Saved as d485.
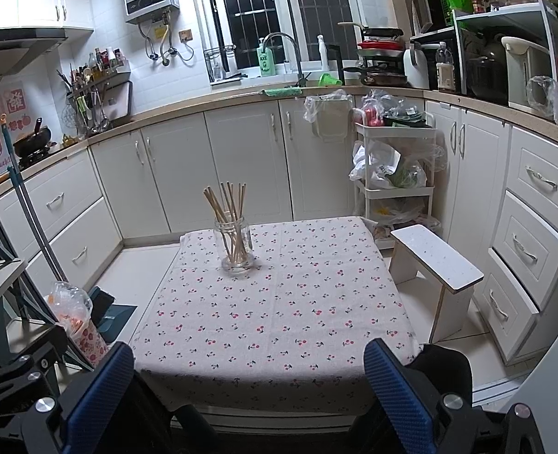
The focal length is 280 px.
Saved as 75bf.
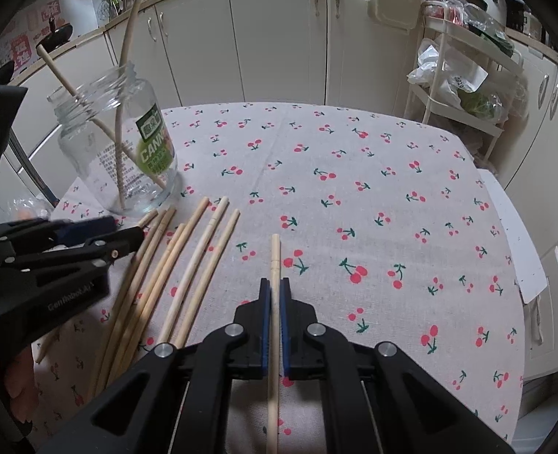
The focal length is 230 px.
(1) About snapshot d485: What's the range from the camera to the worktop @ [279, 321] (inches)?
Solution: 19.9
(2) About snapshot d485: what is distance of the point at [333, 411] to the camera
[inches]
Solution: 16.1
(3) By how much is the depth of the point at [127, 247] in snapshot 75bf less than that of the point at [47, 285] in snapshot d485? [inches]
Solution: 34.1
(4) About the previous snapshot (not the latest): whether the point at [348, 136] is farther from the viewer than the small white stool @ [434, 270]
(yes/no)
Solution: Yes
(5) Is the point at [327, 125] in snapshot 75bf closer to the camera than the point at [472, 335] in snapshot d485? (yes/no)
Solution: Yes
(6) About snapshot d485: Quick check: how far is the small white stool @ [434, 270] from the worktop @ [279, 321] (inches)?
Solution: 24.3
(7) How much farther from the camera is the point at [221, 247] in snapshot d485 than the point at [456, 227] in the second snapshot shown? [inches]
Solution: 22.4
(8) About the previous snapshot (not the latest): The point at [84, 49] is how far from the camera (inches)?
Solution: 59.3
